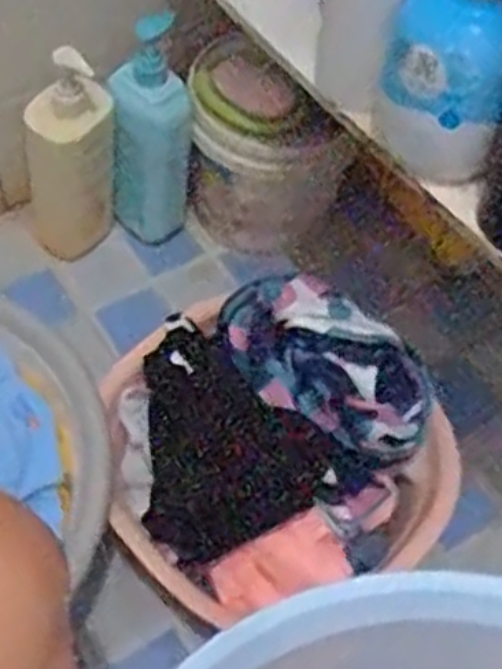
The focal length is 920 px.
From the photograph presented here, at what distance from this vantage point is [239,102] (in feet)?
2.99

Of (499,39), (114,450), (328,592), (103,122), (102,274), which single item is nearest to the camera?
(328,592)

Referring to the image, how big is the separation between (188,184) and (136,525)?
0.40 metres

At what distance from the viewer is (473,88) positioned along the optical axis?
1.839ft

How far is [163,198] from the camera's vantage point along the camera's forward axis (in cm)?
99.3

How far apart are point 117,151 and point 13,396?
0.930 ft

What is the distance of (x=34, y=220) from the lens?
38.41 inches

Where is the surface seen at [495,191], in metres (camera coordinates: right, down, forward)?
(0.156, -0.092, 0.601)

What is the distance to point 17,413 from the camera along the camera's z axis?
81.0 centimetres

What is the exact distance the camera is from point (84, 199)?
97.5 centimetres

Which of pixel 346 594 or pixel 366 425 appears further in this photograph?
pixel 366 425

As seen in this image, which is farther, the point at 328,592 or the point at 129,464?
the point at 129,464

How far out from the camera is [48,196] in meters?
0.96

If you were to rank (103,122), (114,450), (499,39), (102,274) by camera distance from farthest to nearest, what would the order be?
(102,274) > (103,122) > (114,450) > (499,39)

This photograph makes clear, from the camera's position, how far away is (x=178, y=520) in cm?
73.7

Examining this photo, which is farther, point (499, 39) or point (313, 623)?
point (499, 39)

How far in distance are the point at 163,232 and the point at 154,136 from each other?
12.4 centimetres

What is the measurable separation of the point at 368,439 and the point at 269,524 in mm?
101

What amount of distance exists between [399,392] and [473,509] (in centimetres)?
22.5

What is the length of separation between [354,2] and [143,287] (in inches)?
19.75

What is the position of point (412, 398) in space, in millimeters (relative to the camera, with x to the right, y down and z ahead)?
(124, 48, 740)

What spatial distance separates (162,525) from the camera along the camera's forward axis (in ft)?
2.42

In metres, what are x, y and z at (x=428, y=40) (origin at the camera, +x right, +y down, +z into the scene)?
(0.108, -0.178, 0.556)
